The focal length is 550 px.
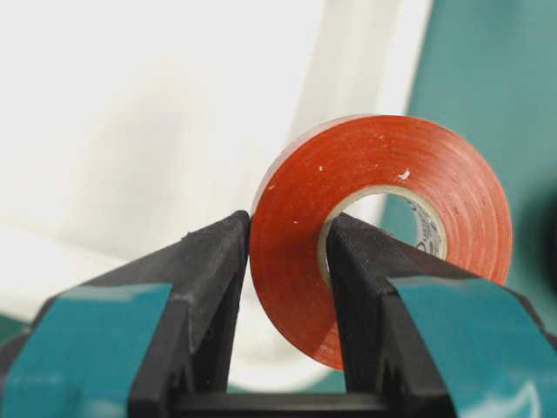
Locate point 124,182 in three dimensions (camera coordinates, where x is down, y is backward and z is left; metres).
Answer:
(-0.010, -0.241, 0.063)

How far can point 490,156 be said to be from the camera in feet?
0.831

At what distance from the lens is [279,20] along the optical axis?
9.96 inches

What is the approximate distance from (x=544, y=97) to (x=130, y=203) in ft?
0.642

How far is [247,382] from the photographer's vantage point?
0.191 m

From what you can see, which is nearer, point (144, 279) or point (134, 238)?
point (144, 279)

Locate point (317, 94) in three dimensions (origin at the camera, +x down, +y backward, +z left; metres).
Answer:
(-0.049, -0.248, -0.022)

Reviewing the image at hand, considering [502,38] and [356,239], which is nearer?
[356,239]

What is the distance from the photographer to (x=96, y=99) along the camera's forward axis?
0.801ft

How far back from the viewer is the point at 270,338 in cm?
21.6

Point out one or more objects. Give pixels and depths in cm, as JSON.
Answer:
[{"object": "red tape", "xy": [297, 234], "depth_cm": 13.1}, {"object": "white case", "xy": [157, 131], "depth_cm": 24.4}]

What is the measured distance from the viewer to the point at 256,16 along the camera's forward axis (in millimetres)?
253

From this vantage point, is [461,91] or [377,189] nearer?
[377,189]

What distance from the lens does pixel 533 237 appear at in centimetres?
25.0

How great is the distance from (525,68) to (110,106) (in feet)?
0.630

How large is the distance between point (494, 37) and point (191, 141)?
150 millimetres

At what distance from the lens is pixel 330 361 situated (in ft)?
0.451

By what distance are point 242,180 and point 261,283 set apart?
0.116 meters
